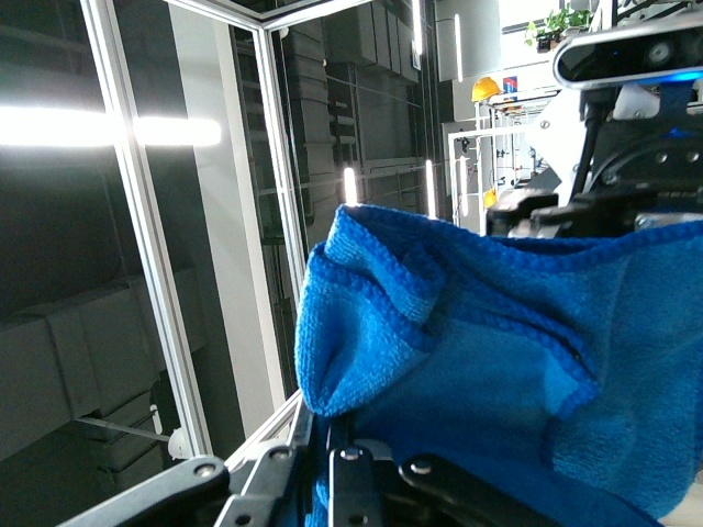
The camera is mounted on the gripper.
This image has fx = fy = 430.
How far back from the lens is the spot at <604, 182>? Answer: Approximately 226 mm.
Camera-wise, the spot at <650, 239> or the spot at <649, 149>, which is closer? Answer: The spot at <650, 239>.
Calculate the distance from the spot at <649, 149> to the spot at <595, 506>. Answer: Approximately 171 mm.
What's the camera depth reading for the spot at <444, 369>? Answer: Approximately 132 mm.
What's the distance to the spot at <595, 506> from the camera position? Answer: Approximately 127 mm.
How far into the scene is the spot at <623, 249>, counting from the camera? Answer: Approximately 127 mm.
How far does the spot at <408, 245> lie from the point of view of this shot? Answer: Approximately 125 mm.
Find the real distance, not the image one, between the spot at <604, 182> and the spot at <408, 245>. Answer: Approximately 160 mm.
